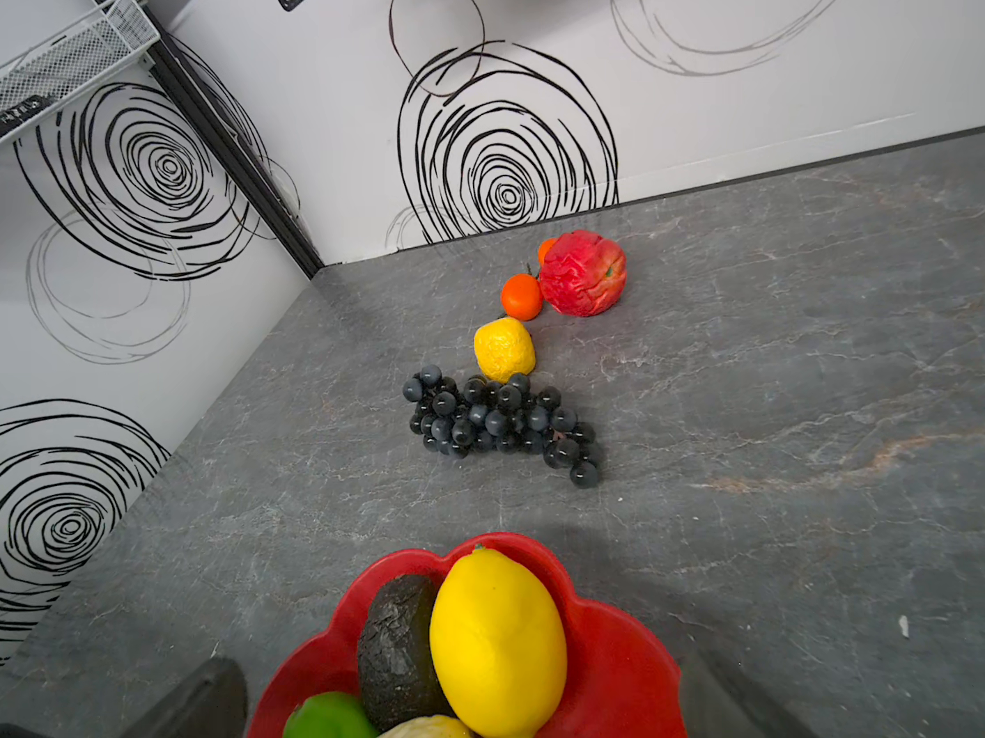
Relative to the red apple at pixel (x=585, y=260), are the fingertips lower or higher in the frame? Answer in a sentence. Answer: The fingertips are lower in the frame.
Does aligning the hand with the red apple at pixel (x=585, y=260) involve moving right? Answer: Yes
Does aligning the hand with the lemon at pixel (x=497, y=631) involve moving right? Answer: Yes
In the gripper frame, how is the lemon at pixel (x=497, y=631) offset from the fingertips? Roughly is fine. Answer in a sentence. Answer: It's 2 cm to the right, 10 cm down and 9 cm forward in the gripper's frame.
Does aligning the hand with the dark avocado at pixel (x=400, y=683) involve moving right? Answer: No
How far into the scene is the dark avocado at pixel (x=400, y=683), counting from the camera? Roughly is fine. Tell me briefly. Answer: Roughly 25 cm from the viewpoint.
